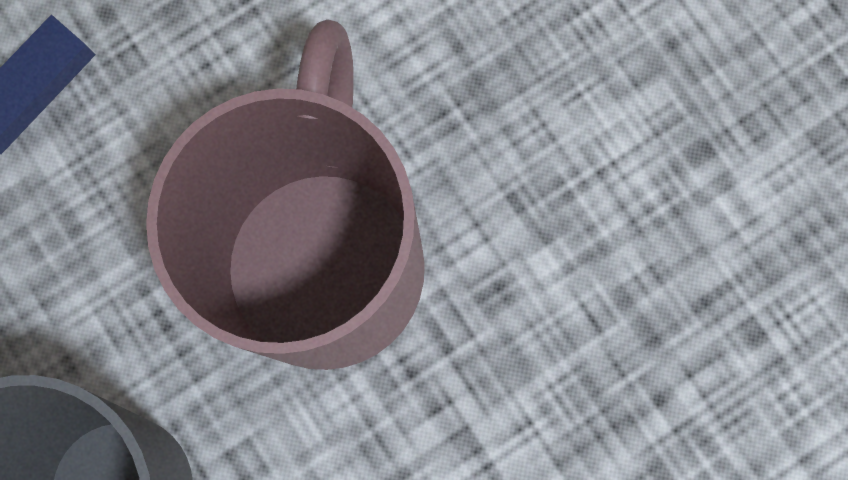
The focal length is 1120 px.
Give me the depth of the mug @ (290, 220). A rough figure will do. Answer in a sentence.
Its depth is about 43 cm.
farther from camera: the spot at (269, 131) or the spot at (38, 169)? Tell me briefly.
Farther: the spot at (38, 169)
Can you tell how far the spot at (232, 323) is from the camera? A rough figure will do. Tell me briefly.
Maybe 38 cm.
From the mug @ (290, 220), how far is the spot at (269, 131)? A rough figure will do. Tell me briefly.
Straight line: 8 cm.
Could you work out the distance between the spot at (38, 169) and the spot at (232, 323)? A rough figure will do. Tell me briefly.
Roughly 12 cm.
Could you estimate how far the spot at (320, 265) is from the camera? A rough figure will do. Answer in a sentence.
Its depth is about 43 cm.
